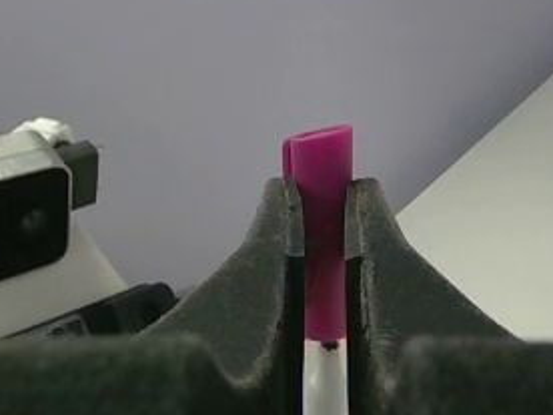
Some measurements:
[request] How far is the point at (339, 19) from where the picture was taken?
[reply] ~76.9cm
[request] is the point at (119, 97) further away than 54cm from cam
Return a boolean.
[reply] true
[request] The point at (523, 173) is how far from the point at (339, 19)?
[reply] ~23.6cm
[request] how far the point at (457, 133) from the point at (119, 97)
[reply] ~35.0cm
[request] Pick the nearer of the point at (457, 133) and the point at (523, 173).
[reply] the point at (523, 173)
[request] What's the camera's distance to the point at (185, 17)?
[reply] ~74.5cm
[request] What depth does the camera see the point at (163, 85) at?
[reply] ~76.0cm
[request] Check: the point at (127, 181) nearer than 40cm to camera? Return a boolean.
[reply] false
